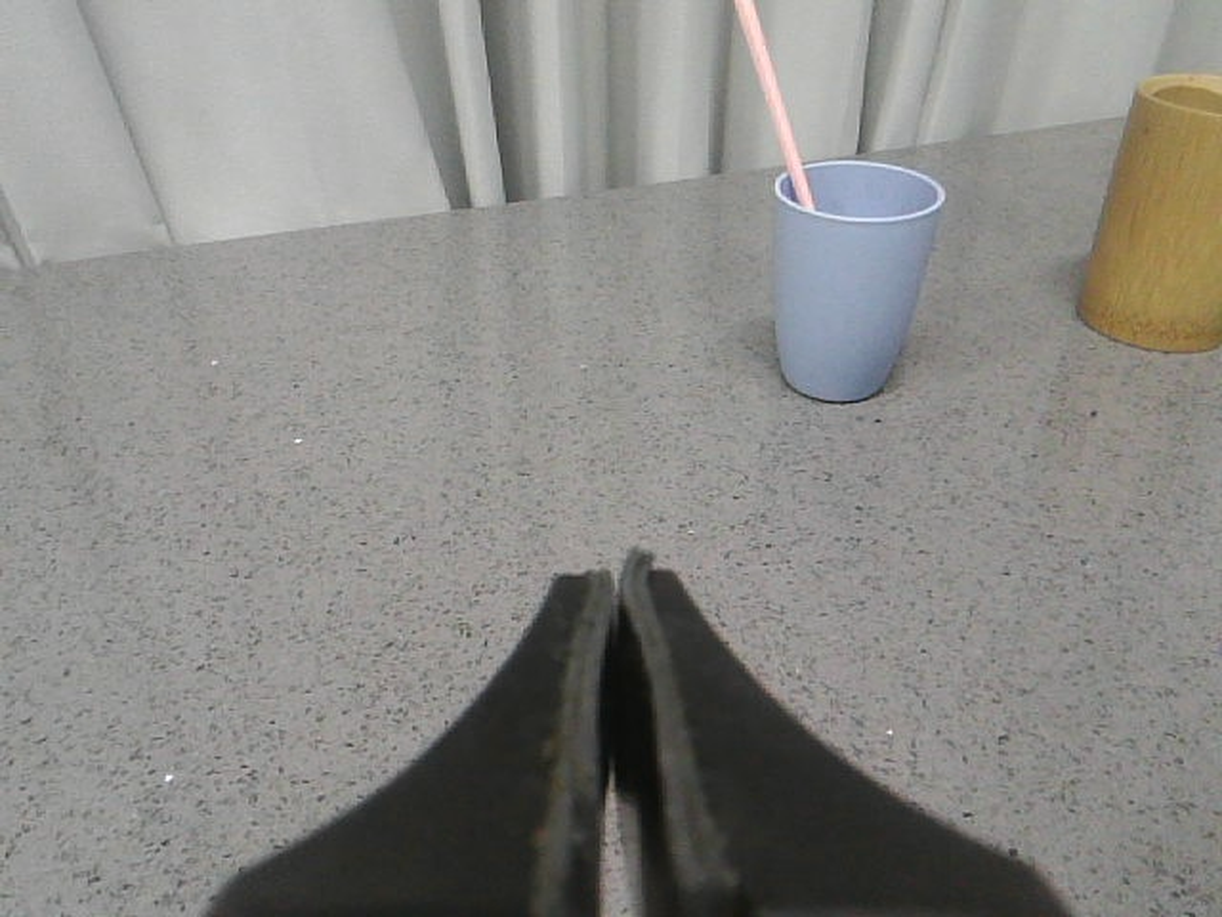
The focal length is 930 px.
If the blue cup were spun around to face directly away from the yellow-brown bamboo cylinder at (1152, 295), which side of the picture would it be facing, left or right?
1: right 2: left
2
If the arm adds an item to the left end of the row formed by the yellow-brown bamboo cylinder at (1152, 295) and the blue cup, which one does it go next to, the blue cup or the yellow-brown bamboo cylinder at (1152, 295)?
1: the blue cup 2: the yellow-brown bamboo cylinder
1
